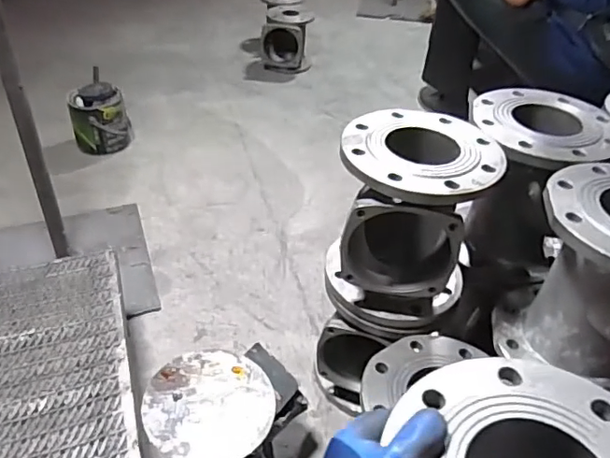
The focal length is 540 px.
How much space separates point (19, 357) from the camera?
77.9 cm

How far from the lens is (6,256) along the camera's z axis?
1188 mm

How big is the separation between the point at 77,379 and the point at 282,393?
303 mm

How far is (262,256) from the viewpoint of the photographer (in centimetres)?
127.9

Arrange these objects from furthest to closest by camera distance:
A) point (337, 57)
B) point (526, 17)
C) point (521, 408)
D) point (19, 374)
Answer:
point (337, 57) → point (526, 17) → point (19, 374) → point (521, 408)

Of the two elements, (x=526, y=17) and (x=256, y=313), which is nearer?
(x=256, y=313)

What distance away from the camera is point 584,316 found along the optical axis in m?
0.694

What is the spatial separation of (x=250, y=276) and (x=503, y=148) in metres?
0.655

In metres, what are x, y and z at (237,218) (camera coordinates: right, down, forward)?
(-0.173, -0.027, 1.376)

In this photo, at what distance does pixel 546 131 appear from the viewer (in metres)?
0.810

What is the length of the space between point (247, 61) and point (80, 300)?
1430 mm

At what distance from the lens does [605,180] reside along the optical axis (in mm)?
697

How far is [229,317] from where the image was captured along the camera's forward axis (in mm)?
1127

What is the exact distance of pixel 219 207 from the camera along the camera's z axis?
4.610 feet

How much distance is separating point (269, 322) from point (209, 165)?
0.608 metres

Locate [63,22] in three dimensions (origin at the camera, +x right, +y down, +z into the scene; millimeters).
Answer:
(-1094, -935, 2390)

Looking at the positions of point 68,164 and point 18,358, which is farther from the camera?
point 68,164

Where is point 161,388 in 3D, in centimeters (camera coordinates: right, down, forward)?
(-19.2, 21.2, 70.9)

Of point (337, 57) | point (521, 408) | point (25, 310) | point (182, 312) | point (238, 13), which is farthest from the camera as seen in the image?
point (238, 13)

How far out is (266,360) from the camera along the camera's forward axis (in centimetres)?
84.0

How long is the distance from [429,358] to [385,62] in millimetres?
1574

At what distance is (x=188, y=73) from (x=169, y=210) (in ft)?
2.744

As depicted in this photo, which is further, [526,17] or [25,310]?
[526,17]
